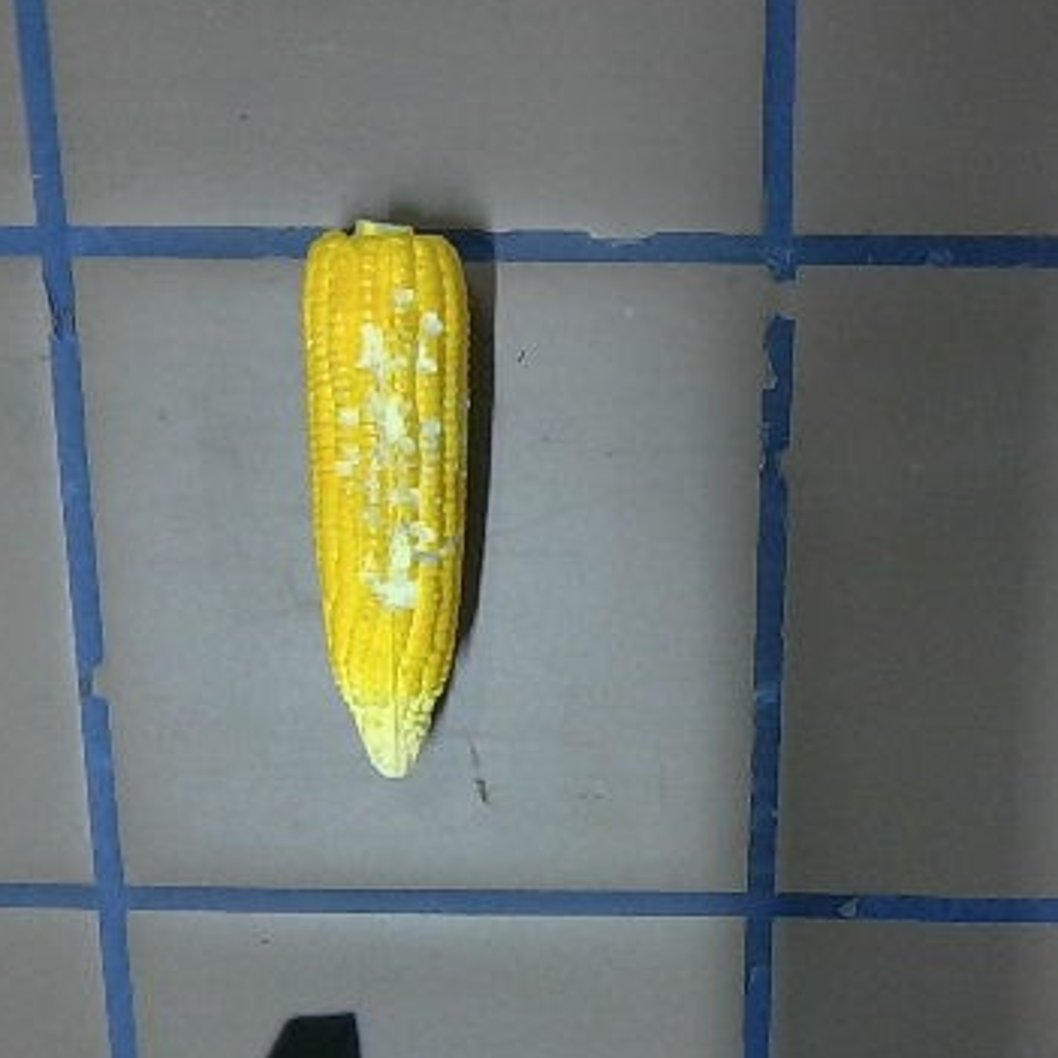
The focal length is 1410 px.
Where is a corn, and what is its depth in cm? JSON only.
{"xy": [381, 281], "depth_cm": 42.0}
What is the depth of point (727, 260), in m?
0.466
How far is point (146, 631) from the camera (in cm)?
50.1
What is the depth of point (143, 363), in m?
0.477
